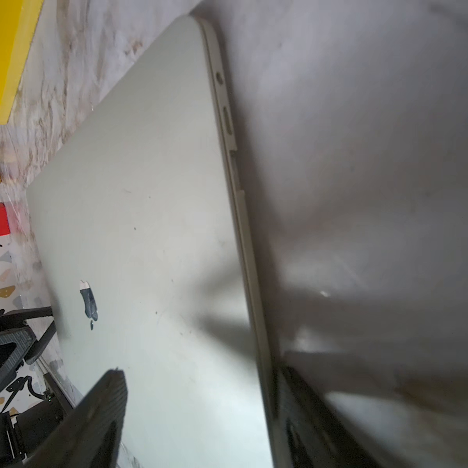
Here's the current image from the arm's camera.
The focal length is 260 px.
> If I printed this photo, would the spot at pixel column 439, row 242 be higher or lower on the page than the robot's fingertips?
Higher
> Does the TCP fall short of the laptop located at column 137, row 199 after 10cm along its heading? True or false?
False
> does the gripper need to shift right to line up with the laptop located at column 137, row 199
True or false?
False
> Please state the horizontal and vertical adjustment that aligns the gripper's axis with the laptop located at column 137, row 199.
Left 3.3cm, up 4.3cm
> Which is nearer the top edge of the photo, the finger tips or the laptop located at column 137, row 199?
The laptop located at column 137, row 199
